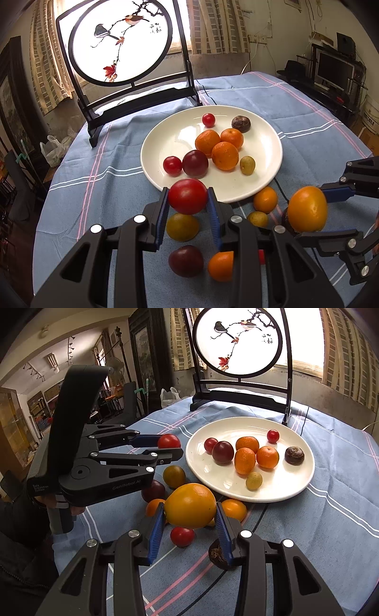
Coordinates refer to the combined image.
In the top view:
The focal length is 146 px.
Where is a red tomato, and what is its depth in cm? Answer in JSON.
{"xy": [187, 200], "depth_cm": 10.2}
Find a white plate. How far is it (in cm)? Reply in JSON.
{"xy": [272, 132], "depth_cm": 24.2}
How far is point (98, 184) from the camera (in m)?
0.255
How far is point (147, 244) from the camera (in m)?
0.064
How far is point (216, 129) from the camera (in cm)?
31.2
